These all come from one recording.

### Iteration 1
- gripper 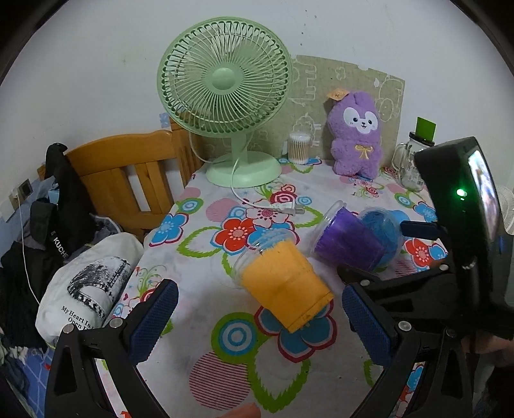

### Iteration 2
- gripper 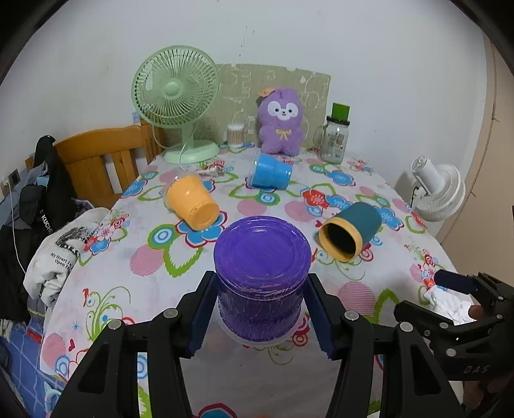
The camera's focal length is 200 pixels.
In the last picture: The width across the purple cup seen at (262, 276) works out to 47 mm.
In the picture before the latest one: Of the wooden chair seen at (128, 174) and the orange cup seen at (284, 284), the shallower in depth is the orange cup.
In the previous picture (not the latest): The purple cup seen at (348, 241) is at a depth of 194 mm.
